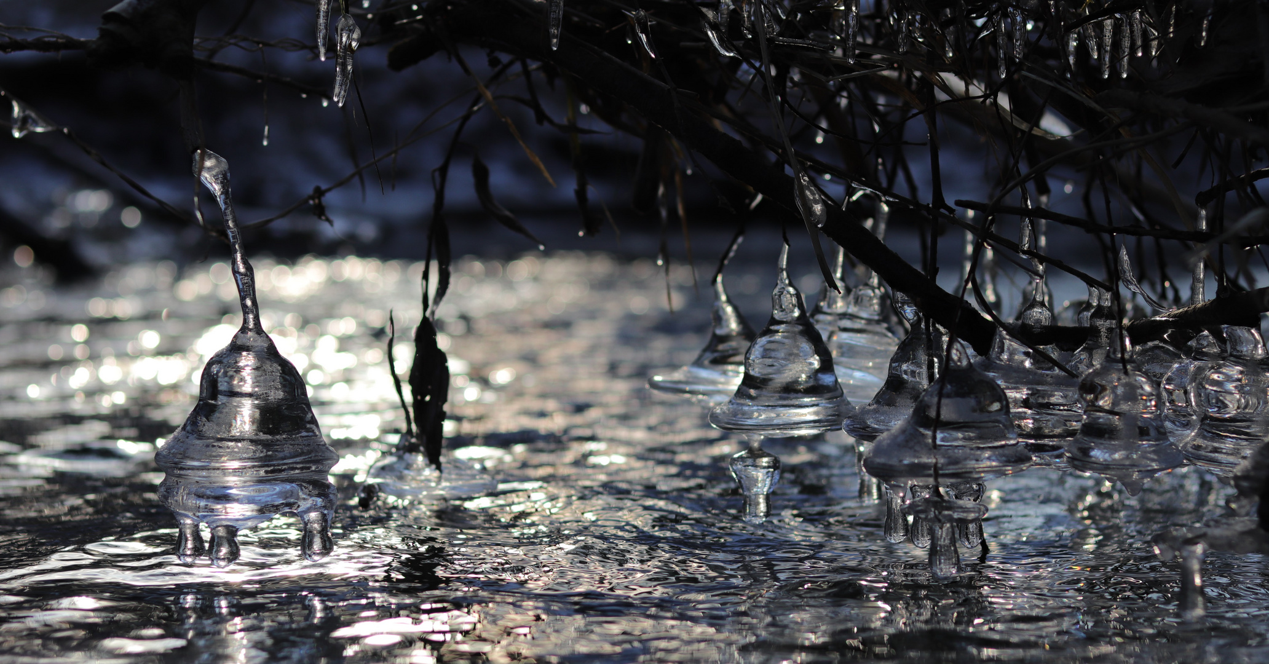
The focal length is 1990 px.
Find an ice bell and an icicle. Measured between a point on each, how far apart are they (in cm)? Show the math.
Ice bell: pixel (246, 432), depth ≈ 82.2 cm
Icicle: pixel (1198, 267), depth ≈ 84.4 cm
Offset in the image plane ≈ 40.6 cm
Depth offset = 84.4 - 82.2 = 2.2 cm
Total distance = √(offset in the image plane² + depth offset²) = √(40.6² + 2.2²) = 40.7 cm
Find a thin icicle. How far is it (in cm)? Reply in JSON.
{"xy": [345, 56], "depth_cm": 85.3}
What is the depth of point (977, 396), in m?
0.758
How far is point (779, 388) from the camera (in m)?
0.868
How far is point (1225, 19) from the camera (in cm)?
78.7
